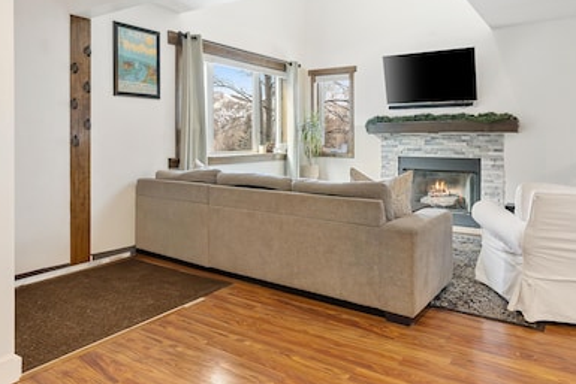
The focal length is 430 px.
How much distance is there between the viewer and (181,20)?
4.80 meters

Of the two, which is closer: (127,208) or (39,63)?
(39,63)

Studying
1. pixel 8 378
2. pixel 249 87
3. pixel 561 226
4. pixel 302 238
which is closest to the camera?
pixel 8 378

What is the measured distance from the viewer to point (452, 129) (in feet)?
18.3

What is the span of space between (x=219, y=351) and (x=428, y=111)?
4766 millimetres

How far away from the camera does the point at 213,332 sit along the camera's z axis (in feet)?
8.92

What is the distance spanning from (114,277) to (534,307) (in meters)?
3.16

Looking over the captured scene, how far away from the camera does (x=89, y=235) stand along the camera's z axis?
409cm

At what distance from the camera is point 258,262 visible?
3456 millimetres

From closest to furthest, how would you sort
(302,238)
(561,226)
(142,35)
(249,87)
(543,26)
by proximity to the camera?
(561,226) → (302,238) → (142,35) → (543,26) → (249,87)

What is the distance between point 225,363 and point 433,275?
1.50 meters

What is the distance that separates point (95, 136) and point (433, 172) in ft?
14.2

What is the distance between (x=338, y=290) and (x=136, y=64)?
3.05 m

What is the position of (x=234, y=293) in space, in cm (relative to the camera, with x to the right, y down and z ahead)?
(-41, 76, 338)

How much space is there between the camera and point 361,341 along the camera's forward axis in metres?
2.60

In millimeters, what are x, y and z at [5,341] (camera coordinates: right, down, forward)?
(-1357, 709, 2131)

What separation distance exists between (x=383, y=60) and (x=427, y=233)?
401 centimetres

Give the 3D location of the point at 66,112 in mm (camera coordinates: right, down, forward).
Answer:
(-1998, -723, 3830)

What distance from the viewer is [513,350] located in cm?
251

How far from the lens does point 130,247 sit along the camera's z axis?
4.46m

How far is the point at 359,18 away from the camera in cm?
653

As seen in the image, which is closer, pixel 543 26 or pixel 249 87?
pixel 543 26

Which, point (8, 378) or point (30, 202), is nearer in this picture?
point (8, 378)
